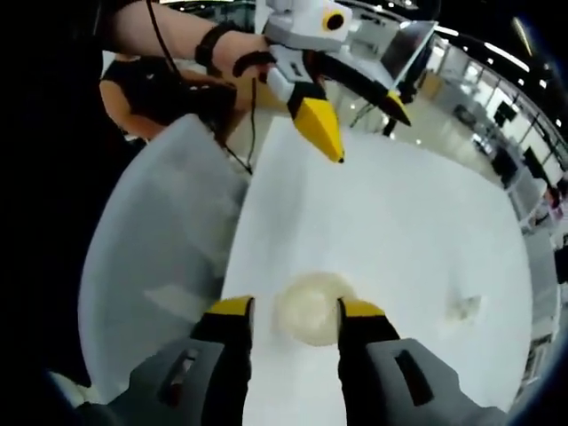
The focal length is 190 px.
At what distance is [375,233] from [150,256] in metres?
0.360

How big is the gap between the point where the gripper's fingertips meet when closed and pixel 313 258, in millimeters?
163

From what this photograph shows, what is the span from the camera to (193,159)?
0.788 feet

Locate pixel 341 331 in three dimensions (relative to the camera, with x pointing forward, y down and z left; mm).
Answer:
(82, 59, -24)

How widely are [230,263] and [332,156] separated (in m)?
0.228

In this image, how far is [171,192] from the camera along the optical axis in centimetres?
21.6

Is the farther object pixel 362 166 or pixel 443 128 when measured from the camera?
pixel 443 128

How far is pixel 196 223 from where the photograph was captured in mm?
261

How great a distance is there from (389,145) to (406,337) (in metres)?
0.478

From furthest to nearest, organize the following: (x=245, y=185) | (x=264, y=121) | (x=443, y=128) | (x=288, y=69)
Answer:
1. (x=443, y=128)
2. (x=264, y=121)
3. (x=245, y=185)
4. (x=288, y=69)

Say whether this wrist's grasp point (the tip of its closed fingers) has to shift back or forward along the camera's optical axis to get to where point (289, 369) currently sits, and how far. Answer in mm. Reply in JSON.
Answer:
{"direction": "forward", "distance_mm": 72}

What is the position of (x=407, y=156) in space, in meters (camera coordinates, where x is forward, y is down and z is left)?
(0.454, -0.172, -0.329)

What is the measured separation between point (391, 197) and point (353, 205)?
101 mm

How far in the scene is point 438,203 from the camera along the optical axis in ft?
1.240

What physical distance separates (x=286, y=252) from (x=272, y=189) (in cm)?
12.5

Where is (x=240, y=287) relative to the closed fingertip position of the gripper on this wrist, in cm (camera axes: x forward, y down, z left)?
(12.9, 4.9, 8.9)

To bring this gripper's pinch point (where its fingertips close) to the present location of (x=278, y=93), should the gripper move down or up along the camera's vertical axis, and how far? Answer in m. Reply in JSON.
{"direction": "up", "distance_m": 0.151}

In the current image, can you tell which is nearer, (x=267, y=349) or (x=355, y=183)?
(x=267, y=349)

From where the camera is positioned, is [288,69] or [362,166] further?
[362,166]

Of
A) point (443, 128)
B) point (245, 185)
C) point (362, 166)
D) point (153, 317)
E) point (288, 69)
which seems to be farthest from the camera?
point (443, 128)

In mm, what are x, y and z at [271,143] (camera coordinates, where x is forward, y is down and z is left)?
(419, -171, 53)

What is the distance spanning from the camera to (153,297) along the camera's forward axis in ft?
0.611

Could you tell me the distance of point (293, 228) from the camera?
0.312 m

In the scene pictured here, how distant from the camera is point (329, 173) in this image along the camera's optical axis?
0.382m

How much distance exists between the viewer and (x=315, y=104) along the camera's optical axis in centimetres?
11.4

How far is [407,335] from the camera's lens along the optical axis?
0.742 ft

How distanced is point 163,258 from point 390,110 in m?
0.353
